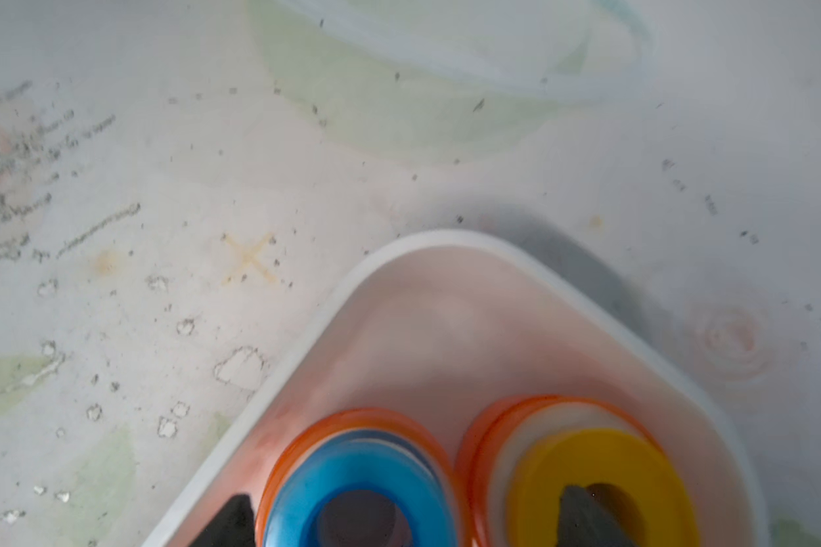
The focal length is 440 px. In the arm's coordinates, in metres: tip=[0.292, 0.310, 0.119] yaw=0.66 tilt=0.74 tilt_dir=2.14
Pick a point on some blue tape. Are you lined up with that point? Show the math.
Blue tape: pixel (351, 461)
Going straight down, the gripper lands at: (385, 468)
Gap right in the image ≈ -0.010 m
Gap up in the image ≈ 0.002 m
Image right, in the arm's axes = (cos(yaw), sin(yaw)) = (cos(0.66), sin(0.66)) = (0.790, 0.613)
Image up, in the arm's axes = (-sin(yaw), cos(yaw)) = (-0.613, 0.790)
Move = gap right * image right + gap up * image up = -0.010 * (0.790, 0.613) + 0.002 * (-0.613, 0.790) = (-0.009, -0.005) m
Target = tip + move = (0.292, 0.310) + (-0.009, -0.005) = (0.283, 0.305) m
Length of the move = sqrt((-0.009)^2 + (-0.005)^2) = 0.010 m
Lined up (within 0.02 m)? 0.010 < 0.02, so yes
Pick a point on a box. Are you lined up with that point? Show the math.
Box: pixel (440, 248)
Going straight down, the gripper lands at: (385, 468)
Gap right in the image ≈ 0.019 m
Gap up in the image ≈ 0.067 m
Image right, in the arm's axes = (cos(yaw), sin(yaw)) = (cos(0.66), sin(0.66)) = (0.790, 0.613)
Image up, in the arm's axes = (-sin(yaw), cos(yaw)) = (-0.613, 0.790)
Move = gap right * image right + gap up * image up = 0.019 * (0.790, 0.613) + 0.067 * (-0.613, 0.790) = (-0.026, 0.065) m
Target = tip + move = (0.292, 0.310) + (-0.026, 0.065) = (0.266, 0.375) m
Length of the move = sqrt((-0.026)^2 + 0.065^2) = 0.070 m
Lined up (within 0.02 m)? 0.070 >= 0.02, so no
